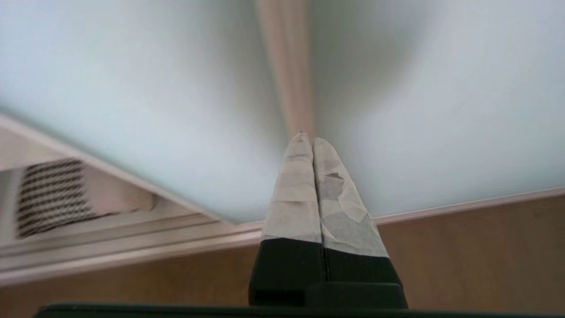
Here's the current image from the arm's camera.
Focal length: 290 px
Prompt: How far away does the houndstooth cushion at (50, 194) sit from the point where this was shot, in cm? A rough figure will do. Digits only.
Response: 78

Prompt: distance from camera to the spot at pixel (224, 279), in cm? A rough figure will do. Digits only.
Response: 83

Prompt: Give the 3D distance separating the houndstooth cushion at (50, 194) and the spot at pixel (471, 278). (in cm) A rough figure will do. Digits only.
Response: 117

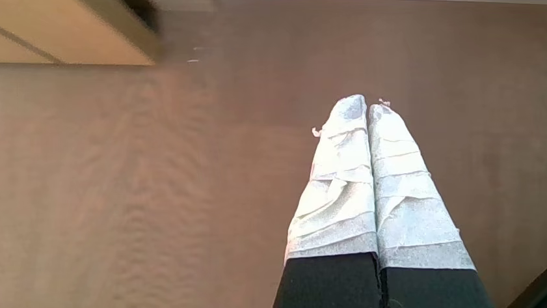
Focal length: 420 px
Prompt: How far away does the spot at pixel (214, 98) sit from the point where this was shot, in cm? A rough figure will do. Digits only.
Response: 71

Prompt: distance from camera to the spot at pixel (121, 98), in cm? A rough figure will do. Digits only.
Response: 73

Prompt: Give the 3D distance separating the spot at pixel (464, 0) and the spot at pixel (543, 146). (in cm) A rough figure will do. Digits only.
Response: 27

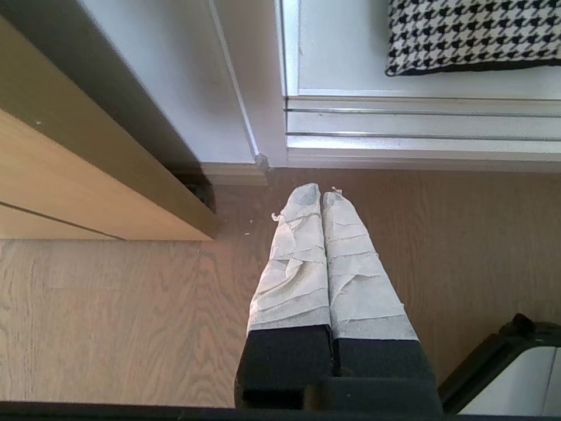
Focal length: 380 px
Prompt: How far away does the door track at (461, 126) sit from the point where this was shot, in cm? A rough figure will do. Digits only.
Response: 63

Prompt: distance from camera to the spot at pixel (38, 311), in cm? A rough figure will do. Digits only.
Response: 66

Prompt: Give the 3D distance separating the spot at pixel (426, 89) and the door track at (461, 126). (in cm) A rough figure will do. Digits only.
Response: 9

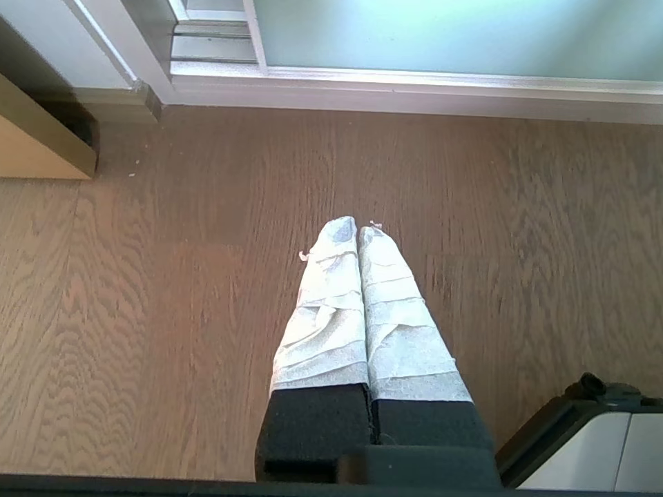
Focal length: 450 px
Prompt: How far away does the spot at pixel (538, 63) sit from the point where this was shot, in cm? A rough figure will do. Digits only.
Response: 63

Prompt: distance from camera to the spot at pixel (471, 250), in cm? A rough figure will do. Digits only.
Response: 69

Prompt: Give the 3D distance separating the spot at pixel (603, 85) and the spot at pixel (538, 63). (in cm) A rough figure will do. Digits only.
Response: 12

